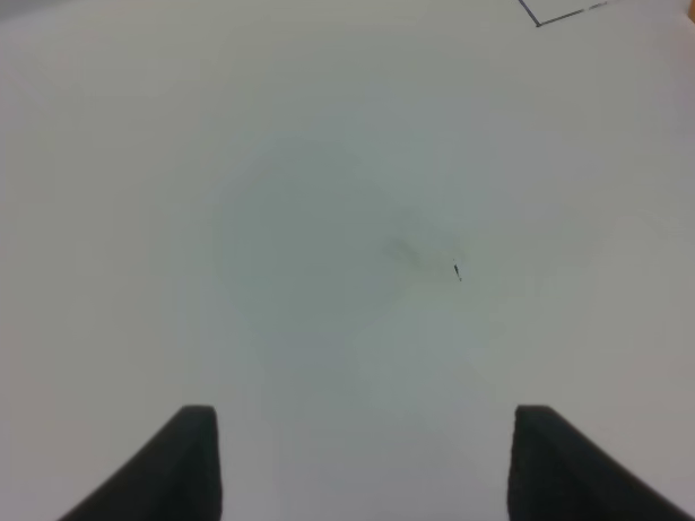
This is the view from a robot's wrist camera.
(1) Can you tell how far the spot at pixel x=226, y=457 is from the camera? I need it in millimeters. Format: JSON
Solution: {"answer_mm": 359}
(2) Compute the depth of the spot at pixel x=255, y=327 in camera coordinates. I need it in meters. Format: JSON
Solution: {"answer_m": 0.397}
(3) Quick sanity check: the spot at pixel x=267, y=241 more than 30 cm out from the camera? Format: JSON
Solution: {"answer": true}
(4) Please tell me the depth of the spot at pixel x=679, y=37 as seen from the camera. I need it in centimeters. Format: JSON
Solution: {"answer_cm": 46.8}
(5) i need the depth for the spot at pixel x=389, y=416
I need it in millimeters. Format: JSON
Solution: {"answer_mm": 358}
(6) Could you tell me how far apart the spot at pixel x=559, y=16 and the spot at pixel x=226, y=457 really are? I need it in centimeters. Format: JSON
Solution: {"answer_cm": 37.6}
